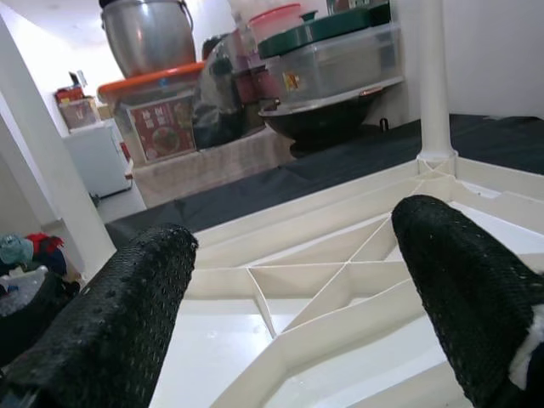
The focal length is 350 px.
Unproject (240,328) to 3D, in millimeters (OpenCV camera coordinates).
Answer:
(-30, 108, 294)

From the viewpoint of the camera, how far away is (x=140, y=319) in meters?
0.069

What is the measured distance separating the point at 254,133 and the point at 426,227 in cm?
118.1

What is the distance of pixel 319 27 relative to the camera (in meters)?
0.849

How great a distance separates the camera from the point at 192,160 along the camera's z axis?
114.9 cm

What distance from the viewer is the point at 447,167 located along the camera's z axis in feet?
1.541

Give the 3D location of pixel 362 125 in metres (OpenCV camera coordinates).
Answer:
(0.256, -0.224, 1.023)

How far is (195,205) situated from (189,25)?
0.803 metres

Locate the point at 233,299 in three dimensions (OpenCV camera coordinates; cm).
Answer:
(-4.2, 9.6, 33.6)

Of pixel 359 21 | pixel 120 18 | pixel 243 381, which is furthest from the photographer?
pixel 120 18

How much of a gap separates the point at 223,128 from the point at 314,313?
3.283 feet

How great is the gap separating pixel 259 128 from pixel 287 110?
0.361 meters

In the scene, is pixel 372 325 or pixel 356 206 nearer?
pixel 372 325

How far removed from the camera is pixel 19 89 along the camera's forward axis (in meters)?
0.323

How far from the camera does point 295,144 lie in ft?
3.272

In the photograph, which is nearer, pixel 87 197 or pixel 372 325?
pixel 372 325

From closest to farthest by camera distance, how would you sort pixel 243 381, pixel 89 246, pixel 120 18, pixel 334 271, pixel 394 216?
1. pixel 394 216
2. pixel 243 381
3. pixel 334 271
4. pixel 89 246
5. pixel 120 18

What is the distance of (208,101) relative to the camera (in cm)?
114.5

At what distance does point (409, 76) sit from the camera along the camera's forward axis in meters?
0.903

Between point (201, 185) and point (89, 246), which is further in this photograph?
point (201, 185)

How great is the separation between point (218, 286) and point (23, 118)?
24.9 cm

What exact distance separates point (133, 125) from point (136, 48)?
0.244 m

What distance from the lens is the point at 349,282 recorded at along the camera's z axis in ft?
1.003
